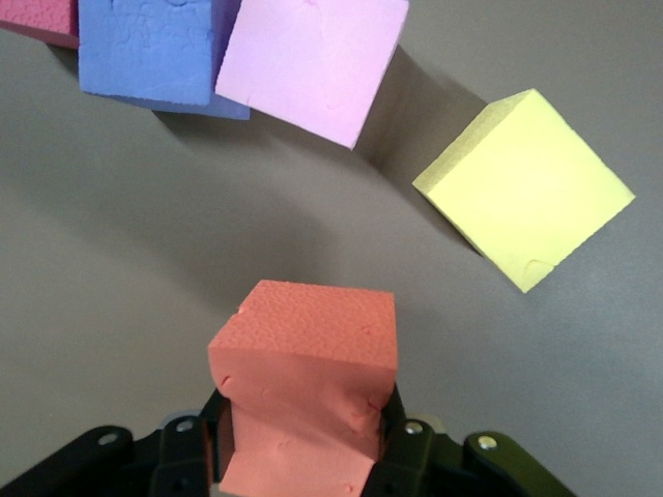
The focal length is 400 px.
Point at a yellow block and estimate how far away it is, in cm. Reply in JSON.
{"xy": [525, 191], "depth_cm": 16.8}
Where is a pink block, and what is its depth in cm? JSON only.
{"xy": [307, 61], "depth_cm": 16.3}
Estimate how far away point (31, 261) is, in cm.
26.0
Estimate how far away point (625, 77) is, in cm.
20.8
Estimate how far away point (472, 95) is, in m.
0.22
